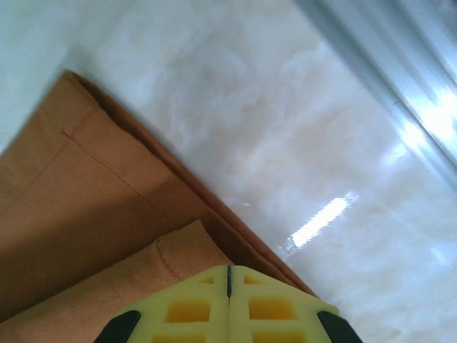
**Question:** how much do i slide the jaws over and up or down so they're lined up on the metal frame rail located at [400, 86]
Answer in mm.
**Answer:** right 72 millimetres; up 55 millimetres

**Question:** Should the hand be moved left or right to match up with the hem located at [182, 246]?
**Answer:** left

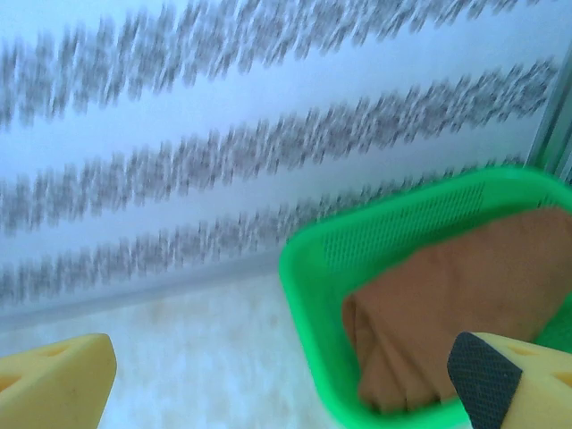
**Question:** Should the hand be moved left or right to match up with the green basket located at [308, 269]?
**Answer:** right

